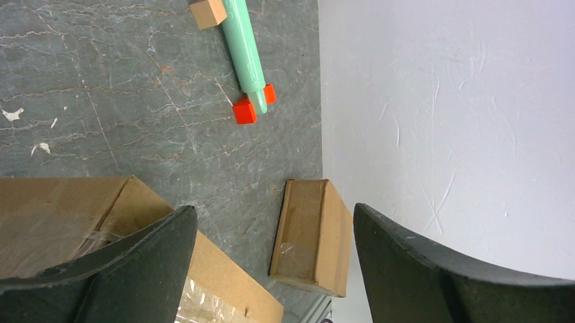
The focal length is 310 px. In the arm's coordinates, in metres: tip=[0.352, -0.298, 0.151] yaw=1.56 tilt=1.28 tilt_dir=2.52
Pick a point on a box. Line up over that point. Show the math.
Box: at (40, 220)
Going straight down, the gripper lands at: (81, 202)
Error right in the picture ≈ -0.063 m
Error up in the picture ≈ -0.001 m
Picture right, in the arm's axes = (cos(yaw), sin(yaw)) = (cos(1.56), sin(1.56)) = (0.011, 1.000)
Picture up, in the arm's axes = (-sin(yaw), cos(yaw)) = (-1.000, 0.011)
Move = error right * picture right + error up * picture up = -0.063 * (0.011, 1.000) + (-0.001) * (-1.000, 0.011) = (0.000, -0.063) m
Goal = tip + move = (0.352, -0.298) + (0.000, -0.063) = (0.352, -0.361) m
Distance to move = sqrt(0.000^2 + (-0.063)^2) = 0.063 m
Lined up to begin with (within 0.02 m)? 0.063 >= 0.02, so no
